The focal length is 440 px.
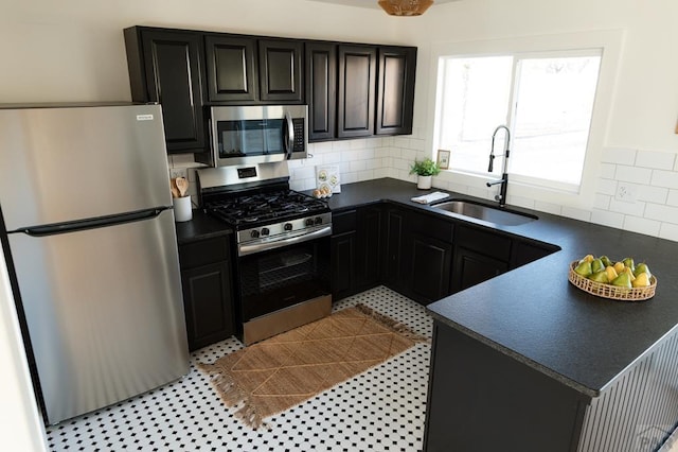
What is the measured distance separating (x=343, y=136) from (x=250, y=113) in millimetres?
916

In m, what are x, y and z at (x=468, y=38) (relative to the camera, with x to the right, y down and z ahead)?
(1.04, -1.50, 3.54)

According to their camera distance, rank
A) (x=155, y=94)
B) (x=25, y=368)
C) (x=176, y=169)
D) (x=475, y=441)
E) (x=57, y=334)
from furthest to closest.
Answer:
(x=176, y=169) > (x=155, y=94) > (x=57, y=334) > (x=475, y=441) > (x=25, y=368)

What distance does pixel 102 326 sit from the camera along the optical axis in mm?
2391

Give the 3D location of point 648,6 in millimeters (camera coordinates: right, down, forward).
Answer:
(1821, -1286, 2586)

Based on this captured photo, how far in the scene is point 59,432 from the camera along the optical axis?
7.86 feet

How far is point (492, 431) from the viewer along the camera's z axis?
1749 millimetres

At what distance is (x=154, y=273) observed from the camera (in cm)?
251

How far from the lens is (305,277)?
3381 mm

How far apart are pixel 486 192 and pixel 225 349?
2.40 meters

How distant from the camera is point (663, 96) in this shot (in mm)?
2605

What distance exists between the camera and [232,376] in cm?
284

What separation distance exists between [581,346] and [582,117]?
2089 millimetres

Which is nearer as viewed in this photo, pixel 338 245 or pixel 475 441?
pixel 475 441

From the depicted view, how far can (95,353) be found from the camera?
7.91ft

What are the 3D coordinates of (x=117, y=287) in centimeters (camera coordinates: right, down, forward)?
(-121, 33, 240)

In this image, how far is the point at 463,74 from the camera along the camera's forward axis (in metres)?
3.82

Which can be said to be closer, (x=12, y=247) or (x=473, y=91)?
(x=12, y=247)

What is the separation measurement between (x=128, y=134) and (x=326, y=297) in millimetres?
1892

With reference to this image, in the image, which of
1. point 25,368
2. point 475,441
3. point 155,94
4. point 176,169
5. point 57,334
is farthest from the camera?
point 176,169

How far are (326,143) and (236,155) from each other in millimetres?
1073

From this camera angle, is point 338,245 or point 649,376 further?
point 338,245

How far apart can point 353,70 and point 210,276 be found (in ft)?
6.57
